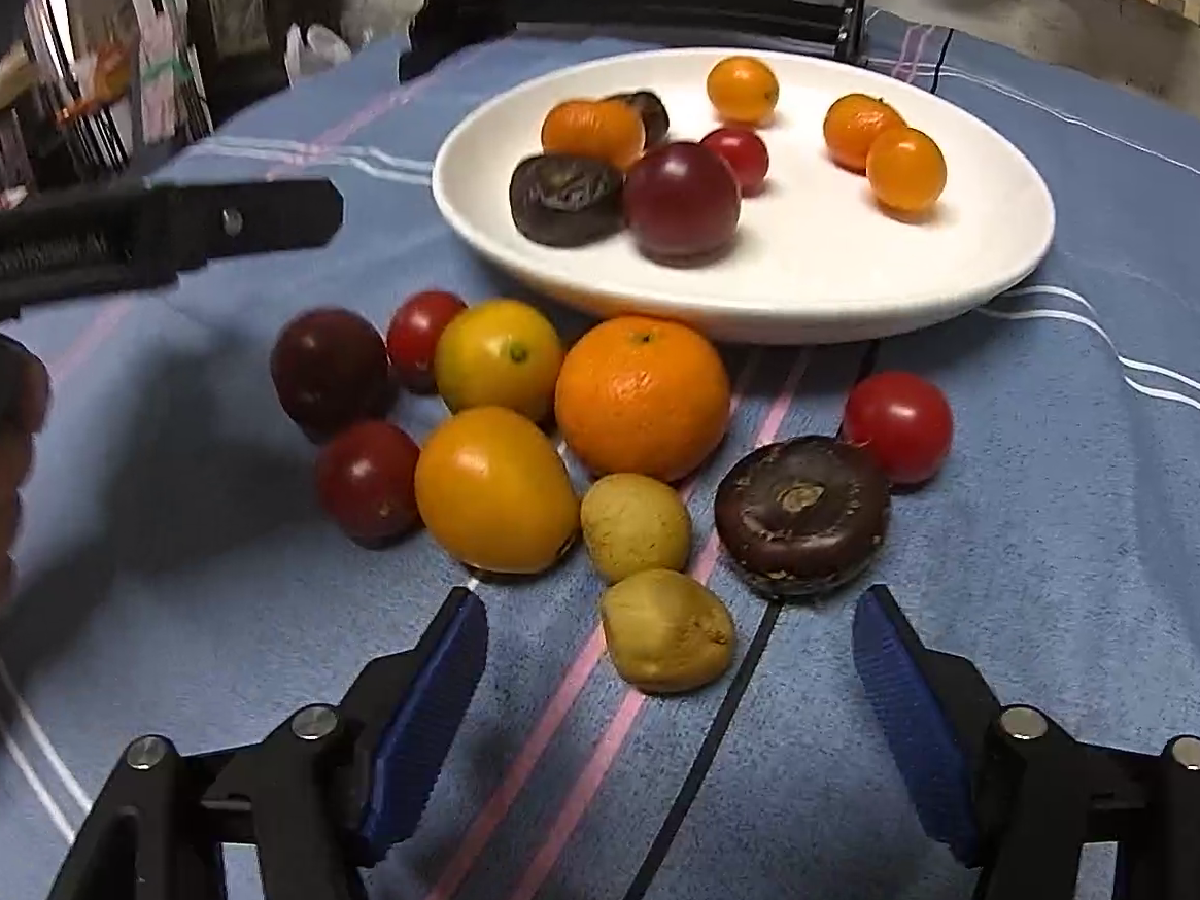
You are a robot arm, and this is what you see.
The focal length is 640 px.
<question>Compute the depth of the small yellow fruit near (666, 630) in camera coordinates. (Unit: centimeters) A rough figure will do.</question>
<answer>12 cm.</answer>
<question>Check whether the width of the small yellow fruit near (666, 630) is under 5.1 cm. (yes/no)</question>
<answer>Yes.</answer>
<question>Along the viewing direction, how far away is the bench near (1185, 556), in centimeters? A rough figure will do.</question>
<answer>14 cm.</answer>
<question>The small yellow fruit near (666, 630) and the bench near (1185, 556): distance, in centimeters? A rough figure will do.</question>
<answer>16 cm.</answer>
